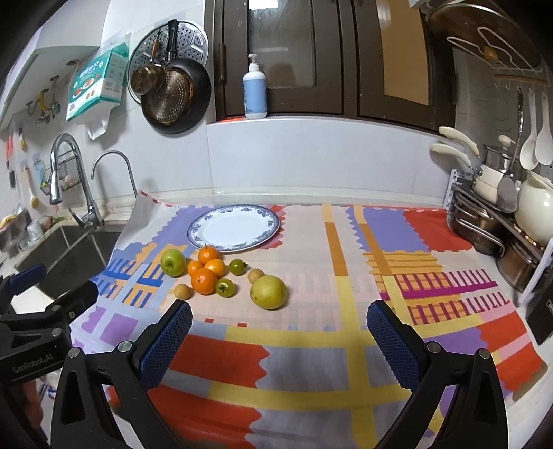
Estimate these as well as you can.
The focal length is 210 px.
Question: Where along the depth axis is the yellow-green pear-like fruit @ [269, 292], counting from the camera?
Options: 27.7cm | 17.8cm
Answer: 27.7cm

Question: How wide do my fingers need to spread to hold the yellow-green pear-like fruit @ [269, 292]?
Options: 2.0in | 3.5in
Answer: 2.0in

